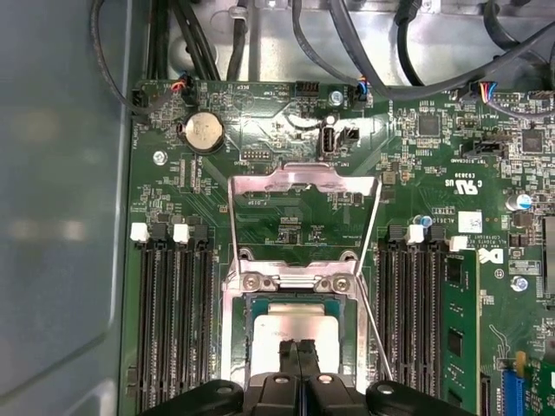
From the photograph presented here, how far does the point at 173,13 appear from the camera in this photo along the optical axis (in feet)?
0.666

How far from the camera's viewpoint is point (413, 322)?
0.585 feet

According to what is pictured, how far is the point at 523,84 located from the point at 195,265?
0.216 m

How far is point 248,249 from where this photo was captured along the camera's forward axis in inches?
7.17

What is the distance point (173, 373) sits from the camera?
0.176m

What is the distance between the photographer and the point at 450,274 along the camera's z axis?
17.1 centimetres

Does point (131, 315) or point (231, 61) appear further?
point (231, 61)

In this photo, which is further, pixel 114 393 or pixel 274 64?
pixel 274 64

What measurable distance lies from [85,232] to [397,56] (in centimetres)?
19.3

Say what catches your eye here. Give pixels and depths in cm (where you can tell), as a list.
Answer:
- load plate (304, 182)
- cpu (271, 334): 17.0 cm

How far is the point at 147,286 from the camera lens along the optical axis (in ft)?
0.584

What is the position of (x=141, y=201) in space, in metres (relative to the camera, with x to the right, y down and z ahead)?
(-0.072, -0.005, 0.183)

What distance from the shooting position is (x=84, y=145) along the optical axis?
0.471 ft

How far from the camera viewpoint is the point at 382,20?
20.5 cm

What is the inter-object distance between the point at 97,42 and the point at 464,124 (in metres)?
0.188

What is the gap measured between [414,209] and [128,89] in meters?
0.167

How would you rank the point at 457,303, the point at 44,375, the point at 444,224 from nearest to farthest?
1. the point at 44,375
2. the point at 457,303
3. the point at 444,224

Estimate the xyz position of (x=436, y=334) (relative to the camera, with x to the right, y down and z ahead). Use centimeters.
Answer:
(8.4, 6.4, 17.8)
